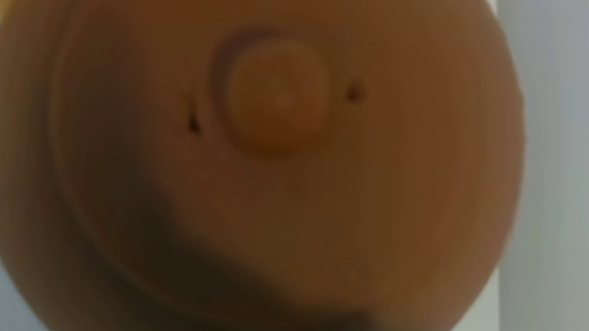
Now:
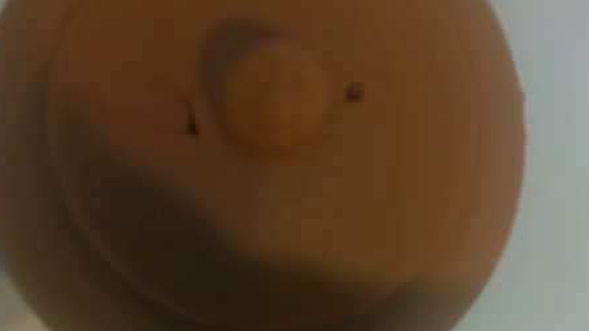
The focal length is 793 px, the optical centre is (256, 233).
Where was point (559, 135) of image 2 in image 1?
out of view
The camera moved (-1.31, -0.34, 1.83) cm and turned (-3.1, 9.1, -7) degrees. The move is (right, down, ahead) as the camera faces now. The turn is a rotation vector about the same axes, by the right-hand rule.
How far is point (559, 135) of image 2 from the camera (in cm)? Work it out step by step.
Match in image 1: out of view, so can't triangulate
Estimated depth ≈ 38.0 cm
